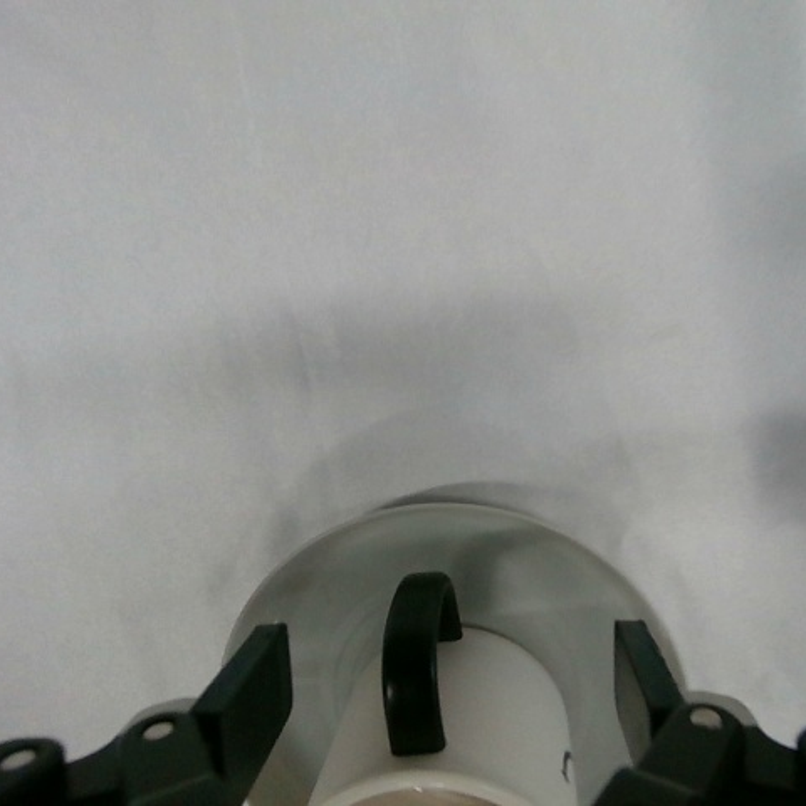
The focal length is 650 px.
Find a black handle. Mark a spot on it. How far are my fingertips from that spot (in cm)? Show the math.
Where the fingertips would meet: at (451, 642), depth ~ 16.4 cm
Black handle: at (418, 659), depth ~ 18.1 cm
Ahead = object depth - fingertip depth = 18.1 - 16.4 = 1.7 cm
Right of the fingertips ~ -1.0 cm
Down from the fingertips ~ 1.1 cm
Total distance = sqrt(ahead**2 + right**2 + down**2) = sqrt(1.7**2 + (-1.0)**2 + 1.1**2) = 2.3 cm
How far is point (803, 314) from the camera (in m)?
0.226
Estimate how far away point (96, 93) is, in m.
0.224
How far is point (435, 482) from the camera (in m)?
0.244
